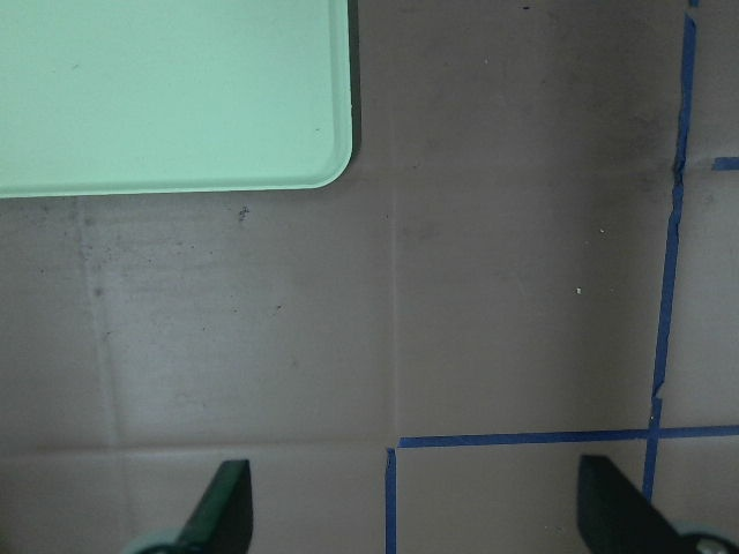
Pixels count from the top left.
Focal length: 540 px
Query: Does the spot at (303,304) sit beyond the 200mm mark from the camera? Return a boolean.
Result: True
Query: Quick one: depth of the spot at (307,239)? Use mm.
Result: ~432mm
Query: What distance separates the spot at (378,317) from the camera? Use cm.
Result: ~44.8cm
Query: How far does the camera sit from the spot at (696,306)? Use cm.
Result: ~45.3cm
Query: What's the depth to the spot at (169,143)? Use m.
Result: ~0.412m
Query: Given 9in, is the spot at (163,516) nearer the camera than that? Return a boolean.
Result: False
